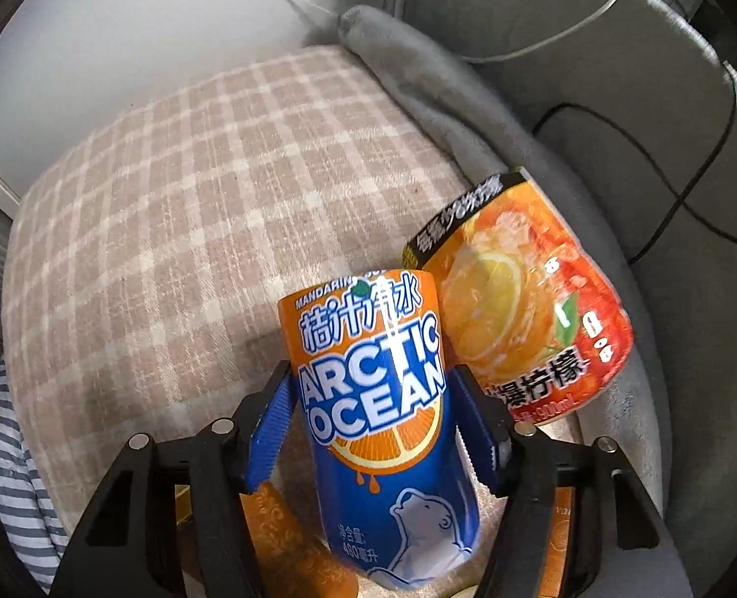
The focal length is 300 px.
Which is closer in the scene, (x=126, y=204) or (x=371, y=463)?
(x=371, y=463)

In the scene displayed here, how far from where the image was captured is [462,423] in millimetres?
88

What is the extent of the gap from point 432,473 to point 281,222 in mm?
151

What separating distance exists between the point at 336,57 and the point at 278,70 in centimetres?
6.3

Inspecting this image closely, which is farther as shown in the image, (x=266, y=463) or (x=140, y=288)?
(x=140, y=288)

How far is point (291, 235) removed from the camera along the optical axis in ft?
0.552

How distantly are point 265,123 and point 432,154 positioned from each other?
0.130m

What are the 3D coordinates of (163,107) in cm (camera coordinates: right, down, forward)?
(-19.6, -18.1, 19.4)

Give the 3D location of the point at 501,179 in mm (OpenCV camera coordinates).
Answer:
(52, -47, 104)

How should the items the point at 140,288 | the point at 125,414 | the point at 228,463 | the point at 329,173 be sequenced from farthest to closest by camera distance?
the point at 329,173
the point at 140,288
the point at 125,414
the point at 228,463

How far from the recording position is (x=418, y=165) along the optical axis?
19.6 centimetres

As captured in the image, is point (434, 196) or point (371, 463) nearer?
point (371, 463)

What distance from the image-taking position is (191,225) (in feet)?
0.529

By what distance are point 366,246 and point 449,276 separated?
0.071 m

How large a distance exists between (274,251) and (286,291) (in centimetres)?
2.5

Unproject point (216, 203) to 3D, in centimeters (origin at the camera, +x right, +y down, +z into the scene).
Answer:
(-9.7, -6.0, 16.8)

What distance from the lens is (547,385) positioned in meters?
0.090

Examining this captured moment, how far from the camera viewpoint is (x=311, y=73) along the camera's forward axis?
222 millimetres

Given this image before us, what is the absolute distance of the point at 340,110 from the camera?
0.677ft

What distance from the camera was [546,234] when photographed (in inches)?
3.80

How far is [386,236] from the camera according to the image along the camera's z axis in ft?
0.576

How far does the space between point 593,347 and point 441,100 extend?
19.8cm

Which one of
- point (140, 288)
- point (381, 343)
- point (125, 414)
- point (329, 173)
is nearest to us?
point (381, 343)
